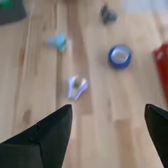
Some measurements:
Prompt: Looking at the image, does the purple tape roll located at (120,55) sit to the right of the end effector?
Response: yes

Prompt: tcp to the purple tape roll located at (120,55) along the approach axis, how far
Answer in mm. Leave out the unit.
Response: 314

